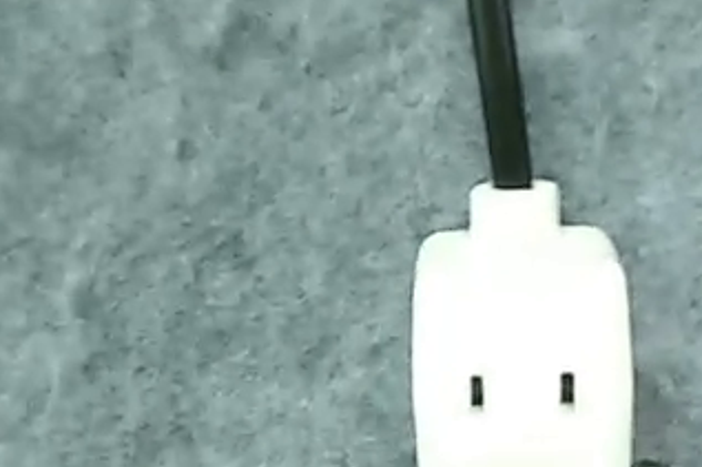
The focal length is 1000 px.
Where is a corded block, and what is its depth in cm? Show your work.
Location: (521, 339)
Edge pixels: (412, 380), (631, 375)
Span in the image = √((631 − 412)² + (380 − 375)²) = 219 px
Actual span ≈ 2.8 cm
Depth = focal length × actual span ÷ span in the image = 1000 × 2.8 ÷ 219 = 12.8 cm
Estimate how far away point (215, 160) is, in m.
0.141
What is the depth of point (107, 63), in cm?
13.5
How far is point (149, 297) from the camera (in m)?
0.150
